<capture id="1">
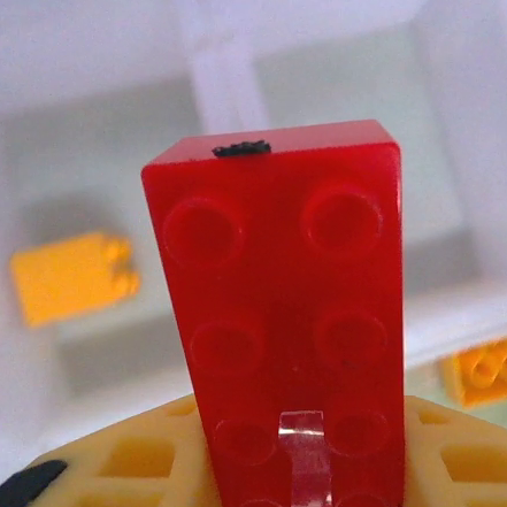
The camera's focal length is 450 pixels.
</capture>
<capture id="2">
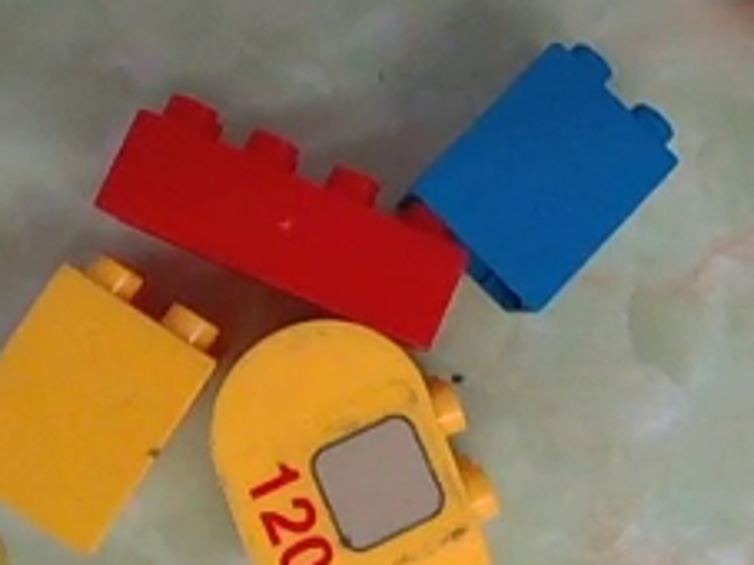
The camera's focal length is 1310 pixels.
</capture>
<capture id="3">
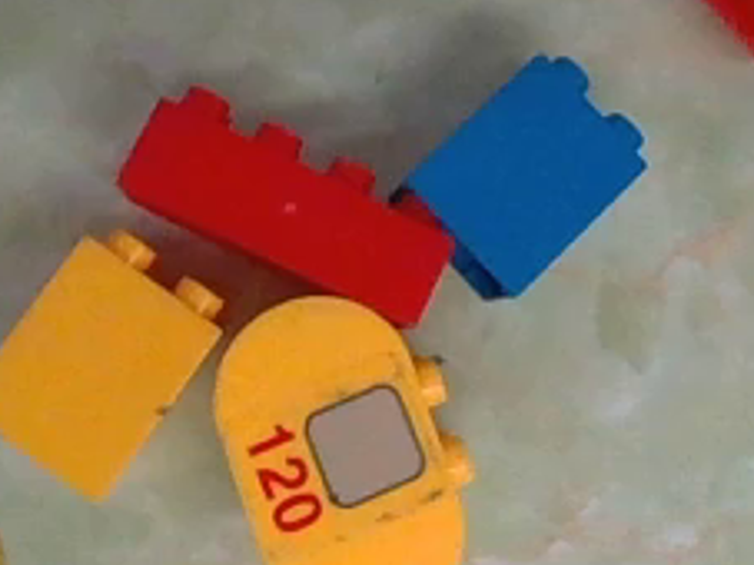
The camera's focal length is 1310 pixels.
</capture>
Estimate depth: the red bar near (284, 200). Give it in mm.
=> About 251 mm.
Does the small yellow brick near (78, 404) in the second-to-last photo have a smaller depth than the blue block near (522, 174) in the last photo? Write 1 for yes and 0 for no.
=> 1
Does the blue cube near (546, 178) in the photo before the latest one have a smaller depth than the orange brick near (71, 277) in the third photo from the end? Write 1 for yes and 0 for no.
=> 0
